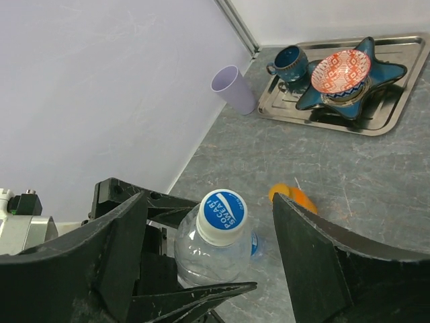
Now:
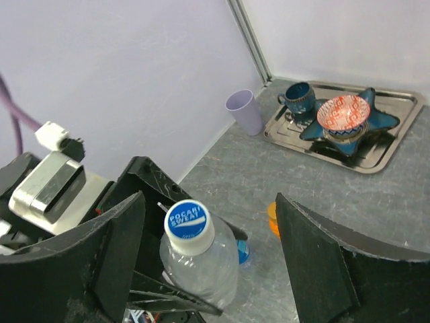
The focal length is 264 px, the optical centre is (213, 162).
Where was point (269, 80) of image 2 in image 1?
[256, 51]
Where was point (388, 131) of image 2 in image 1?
[395, 83]
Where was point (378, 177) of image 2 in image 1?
[390, 137]
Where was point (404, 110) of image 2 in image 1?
[410, 56]
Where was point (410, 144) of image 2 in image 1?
[423, 93]
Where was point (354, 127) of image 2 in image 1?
[355, 86]
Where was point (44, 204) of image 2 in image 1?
moved
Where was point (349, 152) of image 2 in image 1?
[353, 115]
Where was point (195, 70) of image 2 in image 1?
[173, 54]
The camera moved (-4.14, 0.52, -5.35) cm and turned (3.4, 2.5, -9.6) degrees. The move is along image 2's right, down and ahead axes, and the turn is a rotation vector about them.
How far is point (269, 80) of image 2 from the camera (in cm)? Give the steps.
In image 1: (256, 51)
Lens distortion: small
Without the rotation = (256, 51) rotated by (-3.4, -2.5, 9.6) degrees = (260, 77)
Disparity in x = 260 - 269 = -9 px, too small to triangulate
Estimated depth ≈ 100.7 cm
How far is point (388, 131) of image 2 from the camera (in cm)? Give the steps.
In image 1: (395, 83)
Lens distortion: small
Without the rotation = (395, 83) rotated by (-3.4, -2.5, 9.6) degrees = (385, 131)
Disparity in x = 385 - 388 = -3 px, too small to triangulate
Estimated depth ≈ 61.4 cm
